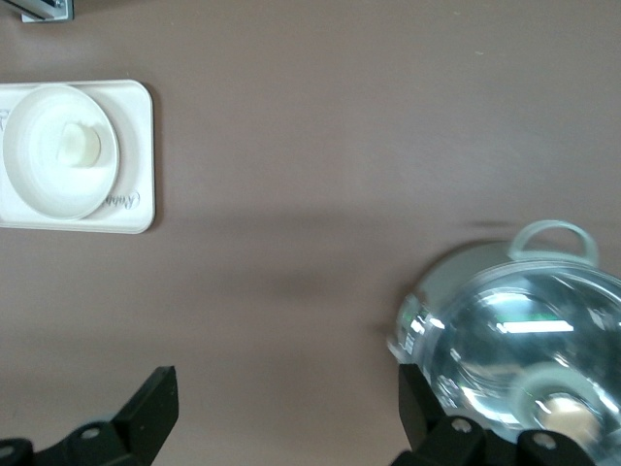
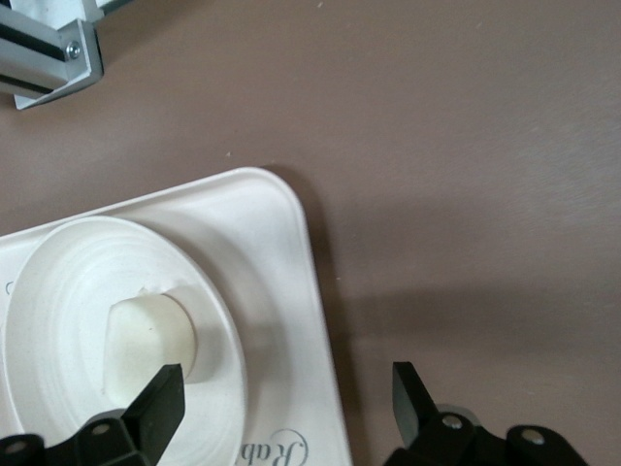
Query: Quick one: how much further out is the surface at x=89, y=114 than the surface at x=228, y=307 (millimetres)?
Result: 35 millimetres
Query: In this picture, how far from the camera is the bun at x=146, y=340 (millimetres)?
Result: 218 millimetres
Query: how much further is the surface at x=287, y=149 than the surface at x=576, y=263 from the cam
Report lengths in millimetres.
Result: 46 millimetres
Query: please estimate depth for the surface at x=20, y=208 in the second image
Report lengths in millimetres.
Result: 299 millimetres
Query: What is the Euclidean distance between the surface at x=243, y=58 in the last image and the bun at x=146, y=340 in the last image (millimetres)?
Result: 175 millimetres
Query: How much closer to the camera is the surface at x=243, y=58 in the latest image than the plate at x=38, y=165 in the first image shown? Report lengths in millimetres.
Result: 366 millimetres
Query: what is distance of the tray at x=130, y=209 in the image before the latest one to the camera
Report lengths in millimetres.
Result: 562 millimetres
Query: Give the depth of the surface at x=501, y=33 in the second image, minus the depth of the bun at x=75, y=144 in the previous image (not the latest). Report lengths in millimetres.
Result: -390 millimetres
